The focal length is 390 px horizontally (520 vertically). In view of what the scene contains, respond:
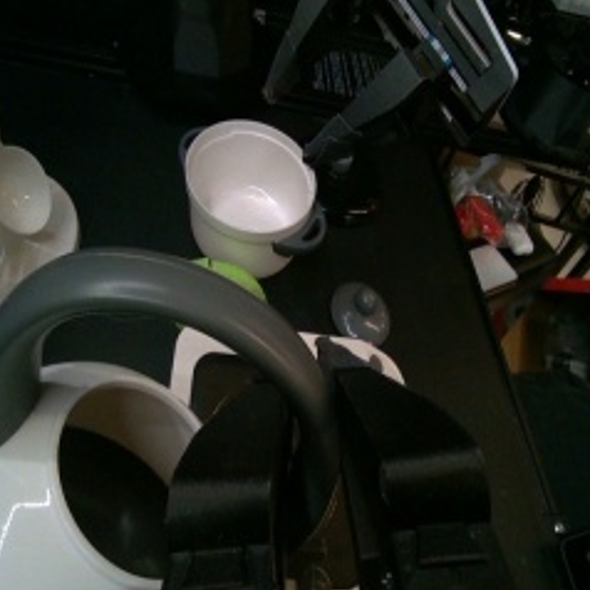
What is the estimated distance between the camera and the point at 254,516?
0.069 meters

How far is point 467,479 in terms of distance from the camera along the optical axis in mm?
71

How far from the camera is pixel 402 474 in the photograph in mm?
71

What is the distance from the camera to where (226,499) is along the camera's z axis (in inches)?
2.75

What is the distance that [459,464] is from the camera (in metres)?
0.072

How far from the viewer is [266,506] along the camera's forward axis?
0.069 m

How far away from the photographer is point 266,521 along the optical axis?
69mm

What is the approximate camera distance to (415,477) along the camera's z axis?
0.233 ft
